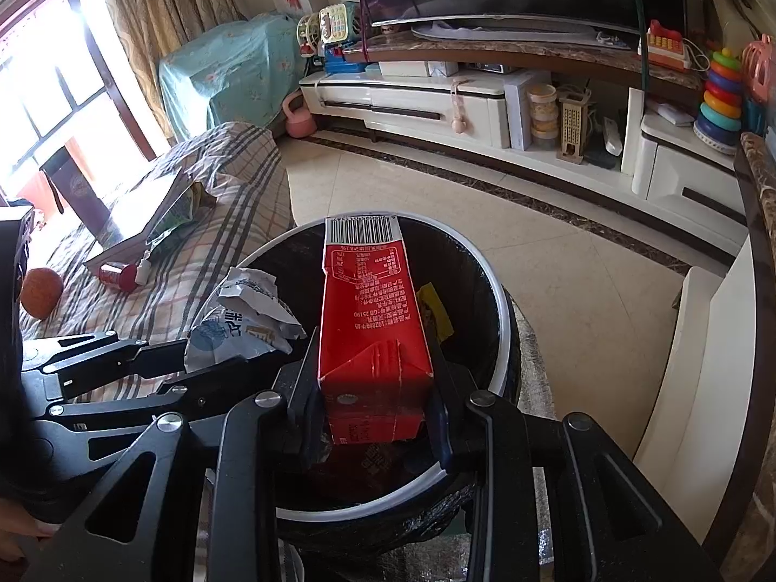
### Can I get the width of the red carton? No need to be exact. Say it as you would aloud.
Three centimetres.

